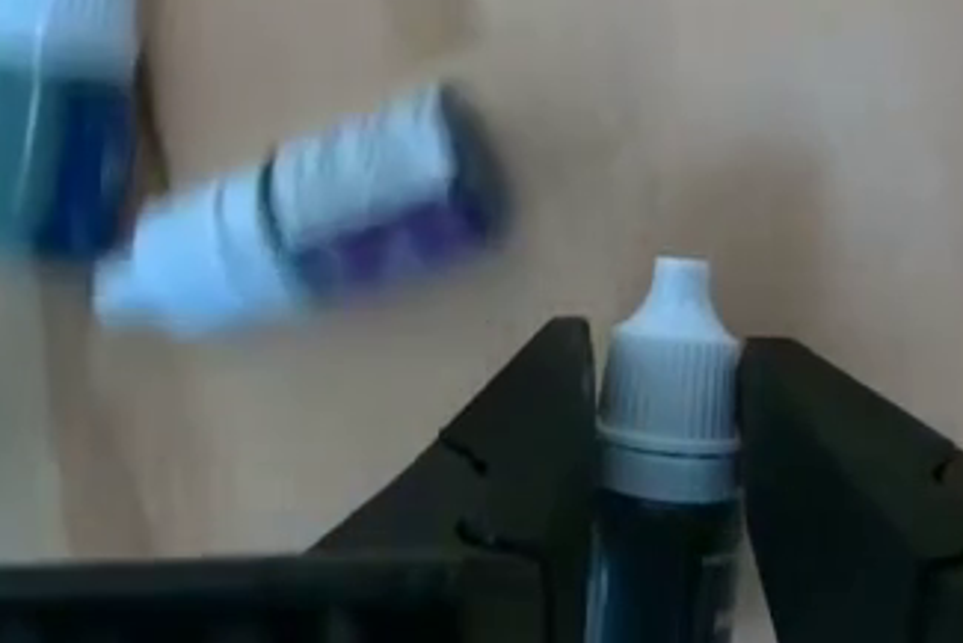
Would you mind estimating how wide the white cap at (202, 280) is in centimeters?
About 1.6 cm, judging by the image.
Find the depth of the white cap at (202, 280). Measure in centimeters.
Somewhere near 10.2 cm.
